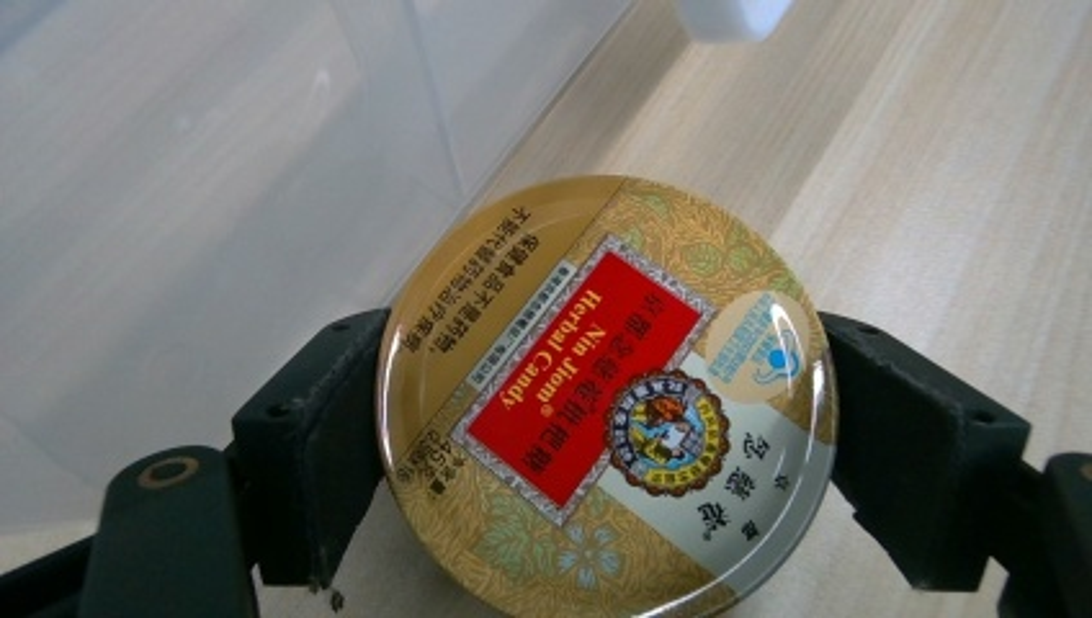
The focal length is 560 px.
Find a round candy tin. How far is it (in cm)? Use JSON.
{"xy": [609, 405], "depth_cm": 7.8}
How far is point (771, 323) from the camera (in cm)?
8.0
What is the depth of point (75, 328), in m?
0.124
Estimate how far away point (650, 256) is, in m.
0.082
